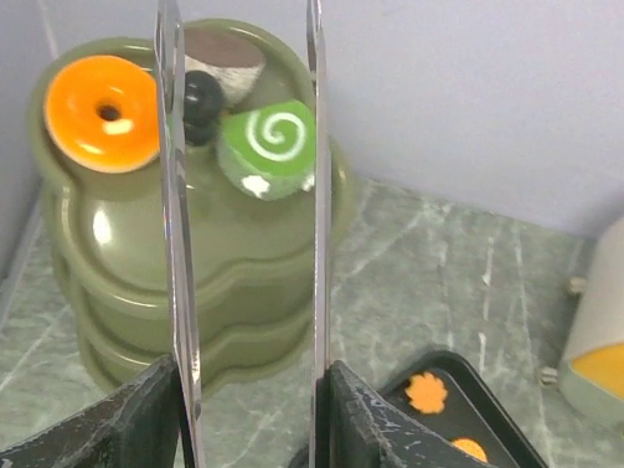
From the camera's perspective, if the gripper moves sideways to knock the orange cookie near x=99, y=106 aside, is the gripper side closest to the orange cookie its right or left?
[A] right
[B] left
B
Would shifting the orange cookie to the right, in the camera's view, reduce its clearance from the green swirl roll?
[A] no
[B] yes
B
